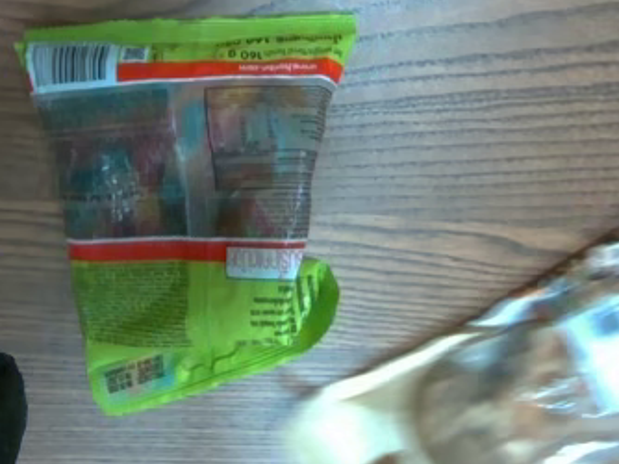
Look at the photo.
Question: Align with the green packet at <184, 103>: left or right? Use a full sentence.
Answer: Horizontally, the green packet at <184, 103> is offset from the gripper to the left.

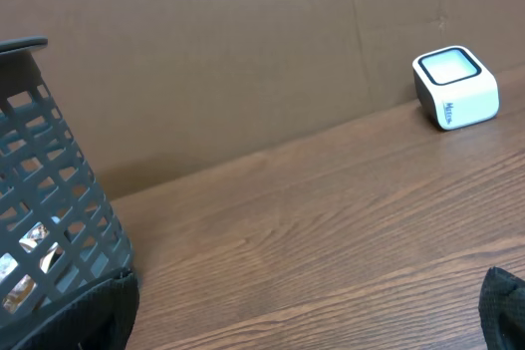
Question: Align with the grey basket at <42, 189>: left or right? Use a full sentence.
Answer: Horizontally, the grey basket at <42, 189> is offset from the gripper to the left.

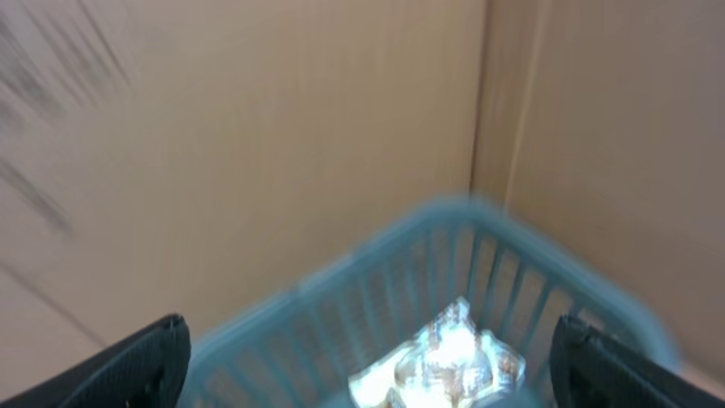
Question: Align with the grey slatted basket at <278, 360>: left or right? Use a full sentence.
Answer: Horizontally, the grey slatted basket at <278, 360> is offset from the gripper to the left.

